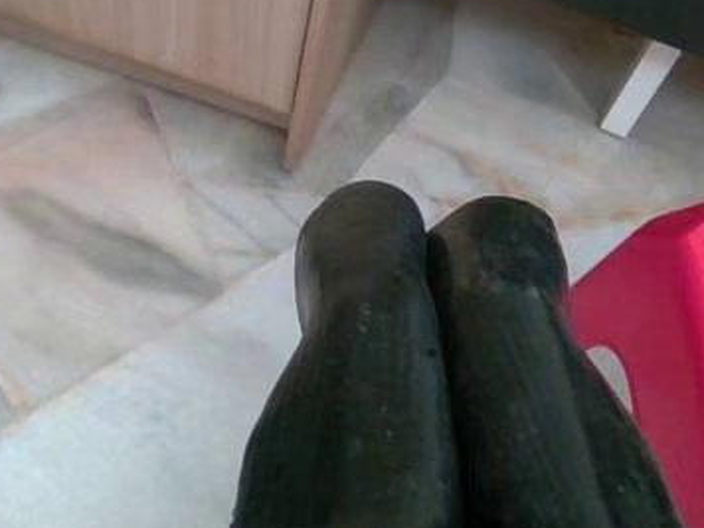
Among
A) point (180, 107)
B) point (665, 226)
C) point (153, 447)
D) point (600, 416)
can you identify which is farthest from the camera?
point (180, 107)

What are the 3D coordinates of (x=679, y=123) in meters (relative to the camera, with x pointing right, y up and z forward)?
(0.424, 0.182, 1.012)

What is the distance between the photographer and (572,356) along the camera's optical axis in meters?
0.069

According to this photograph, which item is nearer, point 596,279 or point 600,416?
point 600,416

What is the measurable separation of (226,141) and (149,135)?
0.269 feet

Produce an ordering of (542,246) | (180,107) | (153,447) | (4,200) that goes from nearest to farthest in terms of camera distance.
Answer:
(542,246) < (153,447) < (4,200) < (180,107)

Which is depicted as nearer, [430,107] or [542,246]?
[542,246]

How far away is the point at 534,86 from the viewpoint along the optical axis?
1.000 m

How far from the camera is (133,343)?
28.42 inches

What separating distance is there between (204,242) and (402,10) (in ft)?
1.483

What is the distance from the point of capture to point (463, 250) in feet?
0.292

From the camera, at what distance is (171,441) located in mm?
681

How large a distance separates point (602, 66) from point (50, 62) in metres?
0.696

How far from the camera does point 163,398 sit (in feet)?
2.298

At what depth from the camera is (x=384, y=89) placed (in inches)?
37.33

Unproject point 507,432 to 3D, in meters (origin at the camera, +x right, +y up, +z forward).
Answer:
(0.012, -0.013, 0.062)

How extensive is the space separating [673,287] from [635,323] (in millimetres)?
31

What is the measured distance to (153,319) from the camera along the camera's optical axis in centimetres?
73.9

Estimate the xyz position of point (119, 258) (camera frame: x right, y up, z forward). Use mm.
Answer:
(-222, 7, 765)

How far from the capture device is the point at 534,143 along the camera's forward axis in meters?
0.944

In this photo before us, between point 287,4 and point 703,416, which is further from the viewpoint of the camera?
point 287,4

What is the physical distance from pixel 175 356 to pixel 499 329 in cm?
67.8

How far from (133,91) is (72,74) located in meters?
0.070
